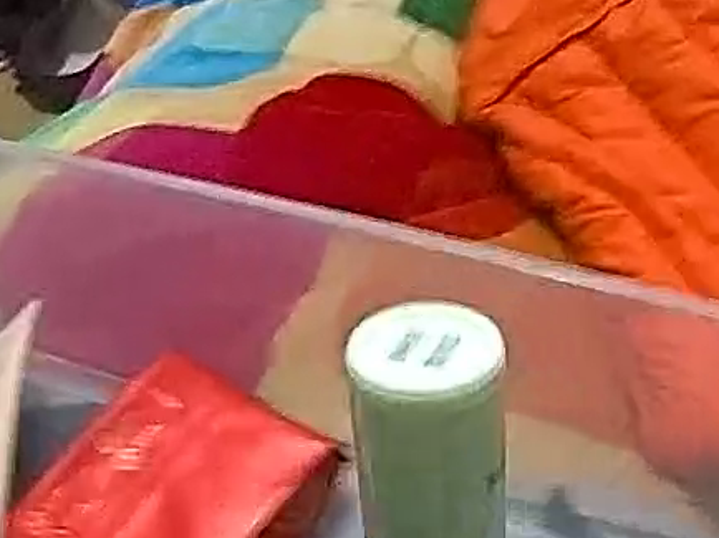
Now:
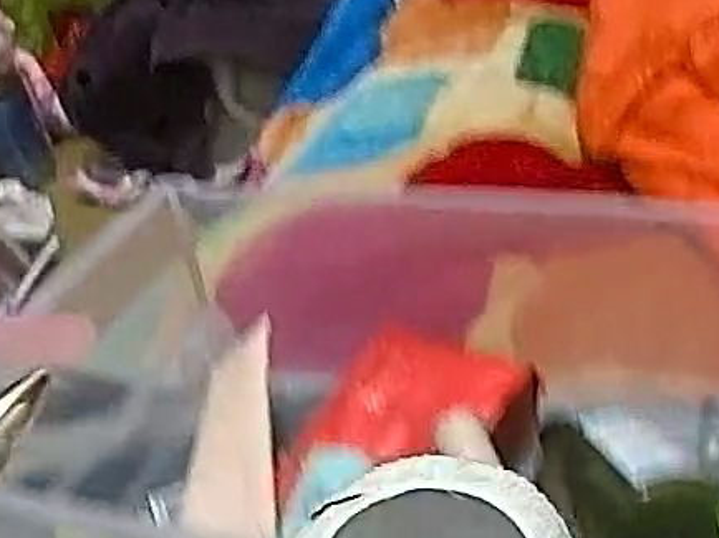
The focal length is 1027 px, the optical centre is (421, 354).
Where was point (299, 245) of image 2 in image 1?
[88, 213]
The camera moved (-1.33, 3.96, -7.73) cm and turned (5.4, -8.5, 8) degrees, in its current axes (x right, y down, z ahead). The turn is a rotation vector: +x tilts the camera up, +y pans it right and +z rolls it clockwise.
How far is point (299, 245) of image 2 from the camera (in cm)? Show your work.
In image 1: (88, 213)
Lens distortion: too large to triangulate
Depth by eye ≈ 35.8 cm
